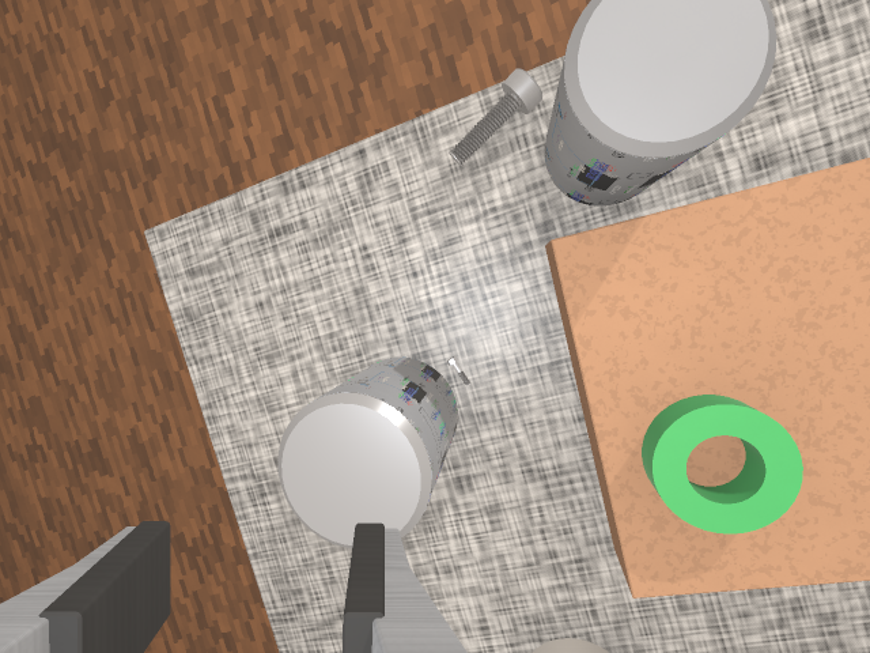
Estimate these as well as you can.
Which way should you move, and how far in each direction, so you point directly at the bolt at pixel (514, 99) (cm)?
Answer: right 10.4 cm and up 18.0 cm
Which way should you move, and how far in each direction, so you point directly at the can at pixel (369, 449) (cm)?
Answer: right 2.3 cm and up 0.0 cm
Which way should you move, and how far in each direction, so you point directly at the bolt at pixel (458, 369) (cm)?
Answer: right 7.7 cm and up 2.3 cm
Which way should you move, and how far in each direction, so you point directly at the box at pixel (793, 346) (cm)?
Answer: right 22.0 cm and up 4.5 cm
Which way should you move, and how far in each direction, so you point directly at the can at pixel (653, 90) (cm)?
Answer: right 12.1 cm and up 13.7 cm
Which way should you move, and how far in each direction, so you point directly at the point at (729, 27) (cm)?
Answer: right 14.2 cm and up 15.4 cm
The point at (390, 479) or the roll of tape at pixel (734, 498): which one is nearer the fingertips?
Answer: the point at (390, 479)
